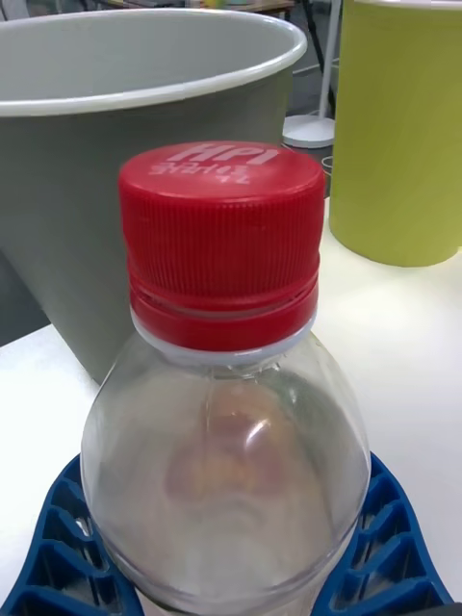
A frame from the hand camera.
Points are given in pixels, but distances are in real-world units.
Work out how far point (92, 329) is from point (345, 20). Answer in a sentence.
The direct distance between point (92, 329) and point (345, 20) works out to 32.5 centimeters.
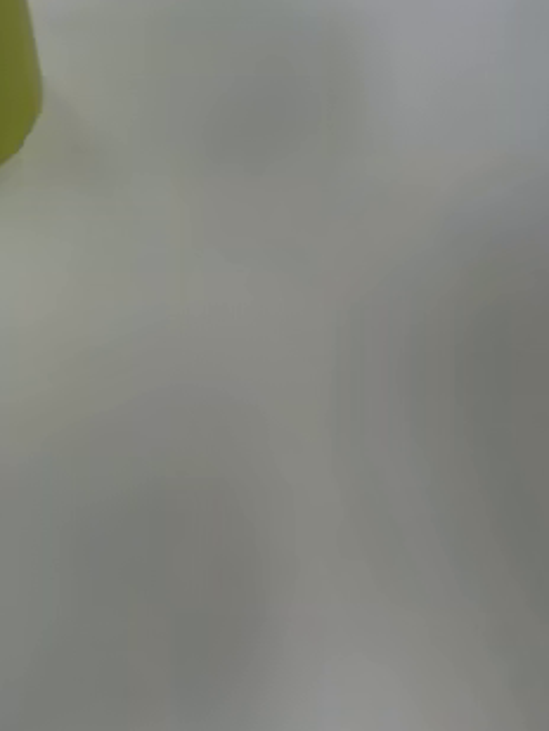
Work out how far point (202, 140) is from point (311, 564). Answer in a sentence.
The direct distance between point (202, 140) and point (311, 564) works out to 26.6 centimeters.
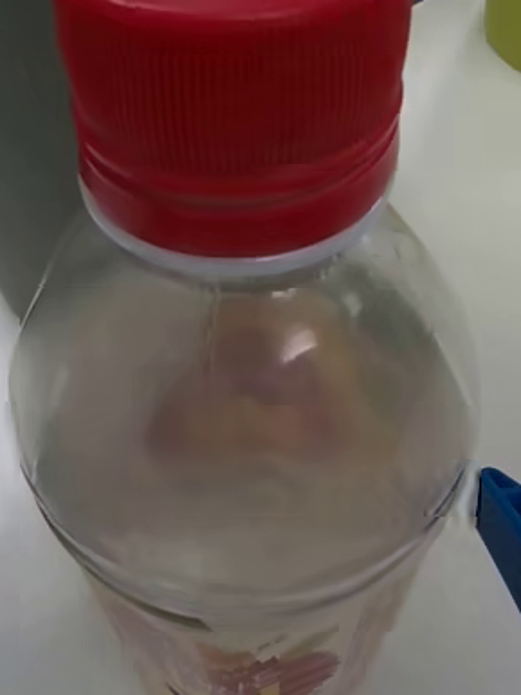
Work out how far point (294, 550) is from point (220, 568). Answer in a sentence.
The direct distance between point (294, 550) and point (220, 568) works out to 0.9 centimeters.
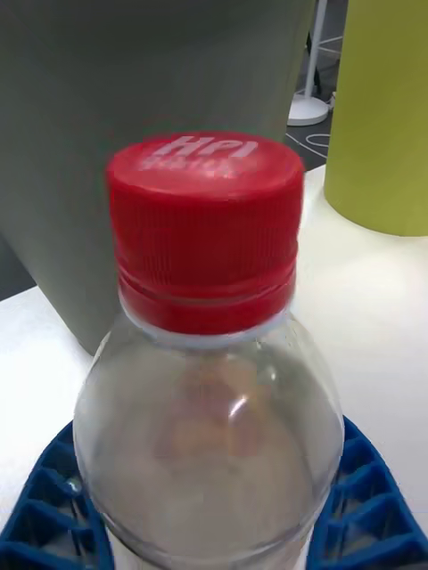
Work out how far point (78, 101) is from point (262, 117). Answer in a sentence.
The direct distance between point (78, 101) and point (262, 117) works out to 7.3 centimeters.
